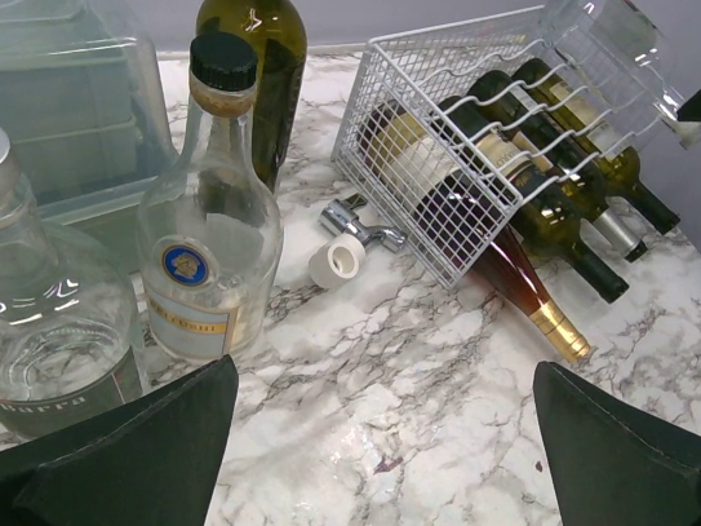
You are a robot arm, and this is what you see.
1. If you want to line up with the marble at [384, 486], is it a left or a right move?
Left.
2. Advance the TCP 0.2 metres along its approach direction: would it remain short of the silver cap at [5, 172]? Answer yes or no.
No.
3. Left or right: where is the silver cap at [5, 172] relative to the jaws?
Left.
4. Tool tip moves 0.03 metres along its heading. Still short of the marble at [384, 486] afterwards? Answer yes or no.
Yes.
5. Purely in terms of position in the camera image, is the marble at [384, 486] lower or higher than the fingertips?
Lower.
